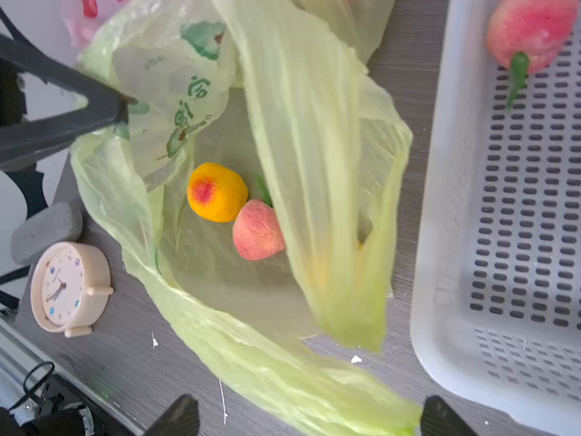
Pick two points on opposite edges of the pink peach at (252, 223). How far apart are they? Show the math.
Real span ≈ 5.5 cm
Edges: (246, 203), (264, 258)
Span in the image = √((264 − 246)² + (258 − 203)²) = 58 px
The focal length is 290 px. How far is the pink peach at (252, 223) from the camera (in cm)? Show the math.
Depth = focal length × real span ÷ span in the image = 290 × 5.5 ÷ 58 = 27.5 cm
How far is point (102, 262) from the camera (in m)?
0.447
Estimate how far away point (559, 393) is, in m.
0.182
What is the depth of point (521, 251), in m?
0.264
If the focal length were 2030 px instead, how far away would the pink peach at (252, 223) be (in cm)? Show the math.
Depth = focal length × real span ÷ span in the image = 2030 × 5.5 ÷ 58 = 192.5 cm
